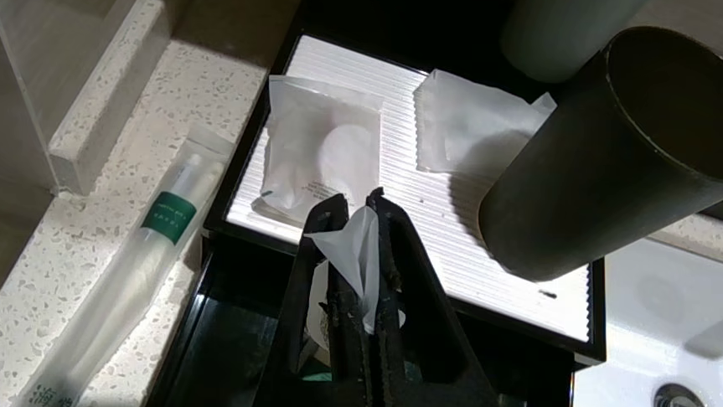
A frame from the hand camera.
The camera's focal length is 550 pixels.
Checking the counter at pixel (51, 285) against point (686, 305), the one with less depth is the counter at pixel (51, 285).
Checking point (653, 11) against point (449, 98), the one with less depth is point (449, 98).
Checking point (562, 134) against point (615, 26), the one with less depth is point (562, 134).
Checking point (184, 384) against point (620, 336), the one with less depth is point (184, 384).
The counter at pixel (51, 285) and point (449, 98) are 10.0 inches apart.
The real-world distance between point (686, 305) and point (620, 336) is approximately 2.7 inches.
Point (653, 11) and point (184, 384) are 16.3 inches apart.
